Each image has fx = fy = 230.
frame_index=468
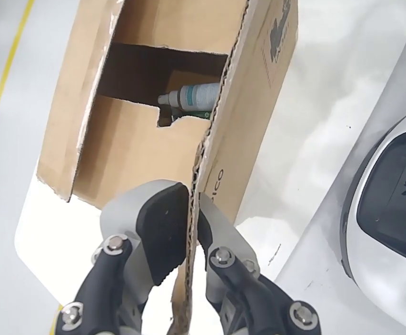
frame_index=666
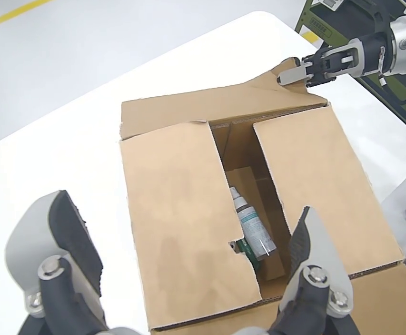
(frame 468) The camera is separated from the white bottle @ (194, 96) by 34.9cm.
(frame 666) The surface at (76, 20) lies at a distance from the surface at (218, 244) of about 200.0cm.
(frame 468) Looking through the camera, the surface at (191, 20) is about 22.6cm away.
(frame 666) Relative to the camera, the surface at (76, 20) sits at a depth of 163.4cm.
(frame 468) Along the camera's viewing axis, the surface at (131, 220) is 9.8cm out.
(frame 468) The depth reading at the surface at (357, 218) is 55.1cm.
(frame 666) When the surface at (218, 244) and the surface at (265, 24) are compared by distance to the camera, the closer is the surface at (218, 244).
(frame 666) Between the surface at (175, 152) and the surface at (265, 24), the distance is 58.0cm.
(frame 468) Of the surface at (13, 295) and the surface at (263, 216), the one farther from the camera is the surface at (13, 295).
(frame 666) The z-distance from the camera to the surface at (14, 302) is 32.6cm.
